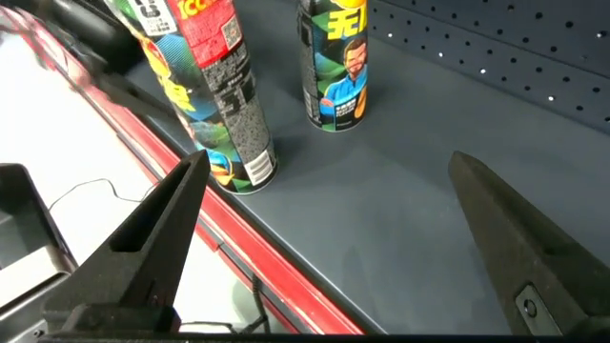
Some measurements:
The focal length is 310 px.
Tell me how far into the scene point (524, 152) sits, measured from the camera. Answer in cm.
That's 29.6 centimeters.
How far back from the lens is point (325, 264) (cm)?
25.1 centimeters or so.
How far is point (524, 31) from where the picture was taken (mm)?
About 300 millimeters.
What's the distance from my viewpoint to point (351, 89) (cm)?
The camera is 29.7 centimeters from point (351, 89).
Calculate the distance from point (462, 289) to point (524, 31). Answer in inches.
About 9.9 inches.
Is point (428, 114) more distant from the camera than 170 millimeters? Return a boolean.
True
